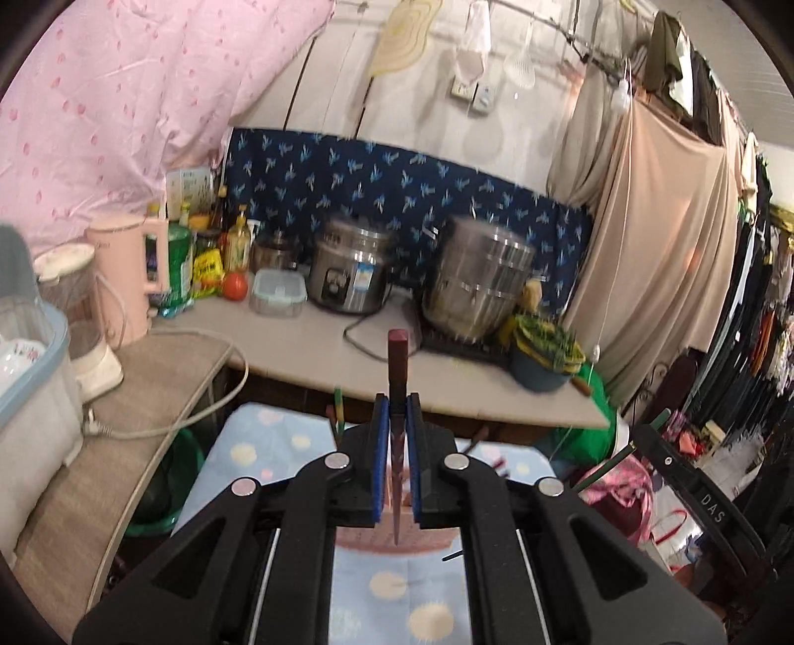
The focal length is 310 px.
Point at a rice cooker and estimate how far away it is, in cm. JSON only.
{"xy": [350, 271], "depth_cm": 80.6}
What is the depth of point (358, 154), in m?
0.92
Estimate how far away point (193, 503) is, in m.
0.31
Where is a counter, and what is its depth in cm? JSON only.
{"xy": [308, 343], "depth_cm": 71.1}
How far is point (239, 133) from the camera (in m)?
0.85
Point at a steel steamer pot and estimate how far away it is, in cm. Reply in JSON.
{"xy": [479, 286], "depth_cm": 75.5}
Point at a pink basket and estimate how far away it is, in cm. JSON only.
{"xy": [387, 540], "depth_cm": 32.6}
